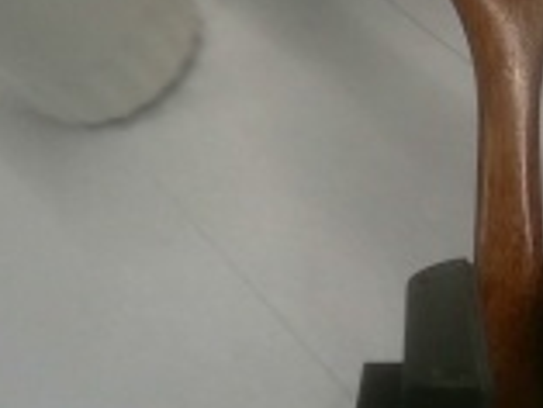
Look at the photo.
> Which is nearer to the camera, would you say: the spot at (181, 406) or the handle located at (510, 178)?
the handle located at (510, 178)
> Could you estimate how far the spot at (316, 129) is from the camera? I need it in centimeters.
Approximately 23.3 cm.
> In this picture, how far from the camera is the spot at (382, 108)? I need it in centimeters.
The spot at (382, 108) sits about 22.8 cm away.
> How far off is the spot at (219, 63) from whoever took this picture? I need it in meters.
About 0.257 m from the camera.
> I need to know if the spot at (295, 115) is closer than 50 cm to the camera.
yes
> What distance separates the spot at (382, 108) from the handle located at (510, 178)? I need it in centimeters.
Close to 13.7 cm.
